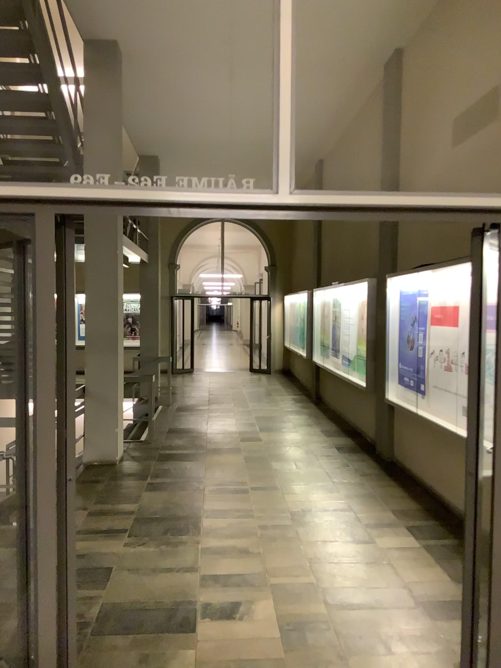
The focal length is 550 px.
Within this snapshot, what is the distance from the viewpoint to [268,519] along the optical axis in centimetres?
458

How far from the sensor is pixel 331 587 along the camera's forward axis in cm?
350

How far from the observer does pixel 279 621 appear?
3.10m

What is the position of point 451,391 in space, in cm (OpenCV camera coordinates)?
(171, 55, 469)

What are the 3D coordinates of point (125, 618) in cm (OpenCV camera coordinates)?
(-70, 164, 311)

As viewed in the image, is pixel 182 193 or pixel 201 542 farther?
pixel 201 542

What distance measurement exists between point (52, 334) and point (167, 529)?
277cm

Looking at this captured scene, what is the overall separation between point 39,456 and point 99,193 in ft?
3.18

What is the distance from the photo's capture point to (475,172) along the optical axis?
4.56m

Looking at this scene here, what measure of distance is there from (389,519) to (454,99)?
12.0 ft

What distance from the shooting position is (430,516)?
4.72 m

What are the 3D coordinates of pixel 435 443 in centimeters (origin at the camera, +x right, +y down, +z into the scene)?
(166, 104, 493)

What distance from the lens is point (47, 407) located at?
206cm

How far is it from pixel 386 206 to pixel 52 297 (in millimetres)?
1296

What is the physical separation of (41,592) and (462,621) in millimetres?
1758

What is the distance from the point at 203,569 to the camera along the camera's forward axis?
3717 millimetres

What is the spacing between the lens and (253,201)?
200 cm

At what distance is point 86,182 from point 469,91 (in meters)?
3.84

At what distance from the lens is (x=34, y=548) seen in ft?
6.47
